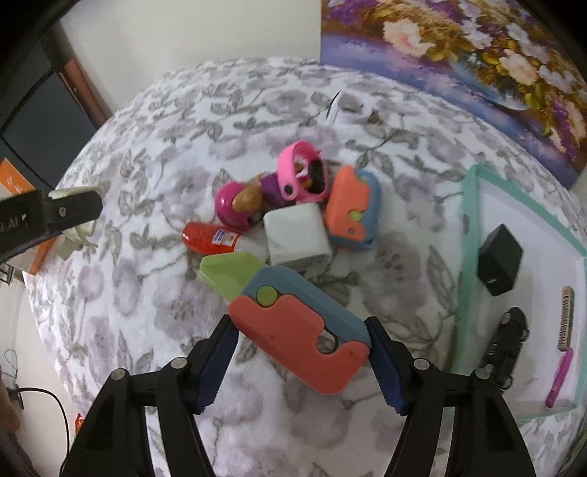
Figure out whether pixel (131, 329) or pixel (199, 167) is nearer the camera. pixel (131, 329)
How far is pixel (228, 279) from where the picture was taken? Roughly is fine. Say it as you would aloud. twelve centimetres
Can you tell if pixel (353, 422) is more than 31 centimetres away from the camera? no
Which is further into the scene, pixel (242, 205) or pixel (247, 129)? pixel (247, 129)
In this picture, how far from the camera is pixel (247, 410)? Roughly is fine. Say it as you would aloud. fourteen centimetres
